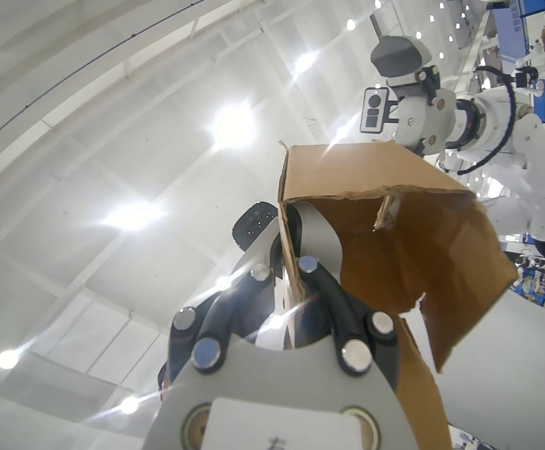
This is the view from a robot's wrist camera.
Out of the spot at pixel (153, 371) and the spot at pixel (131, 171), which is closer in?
The spot at pixel (131, 171).
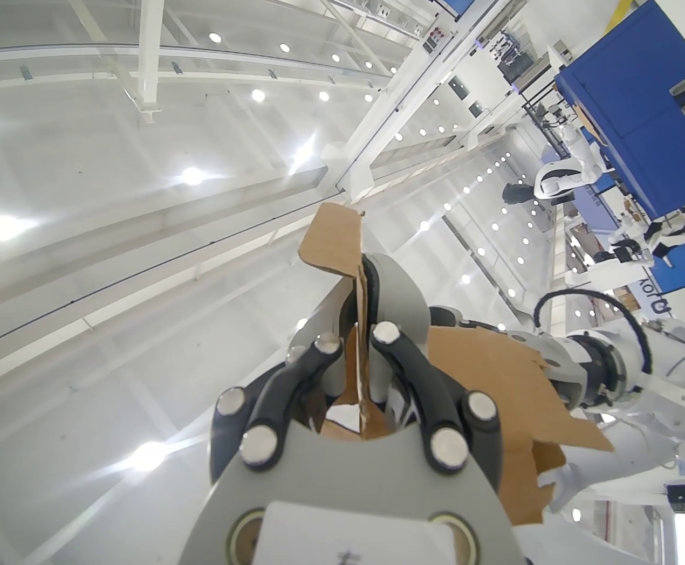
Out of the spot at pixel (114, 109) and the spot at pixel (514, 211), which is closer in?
The spot at pixel (114, 109).
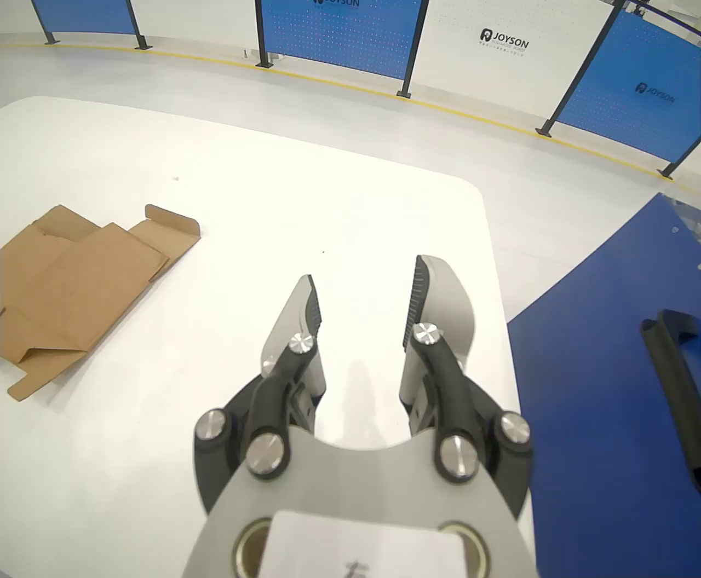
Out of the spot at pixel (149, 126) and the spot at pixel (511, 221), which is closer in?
The spot at pixel (149, 126).
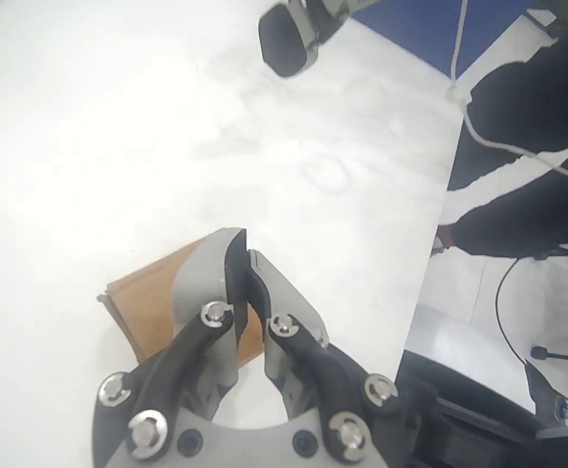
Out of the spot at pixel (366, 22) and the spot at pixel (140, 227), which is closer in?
The spot at pixel (140, 227).
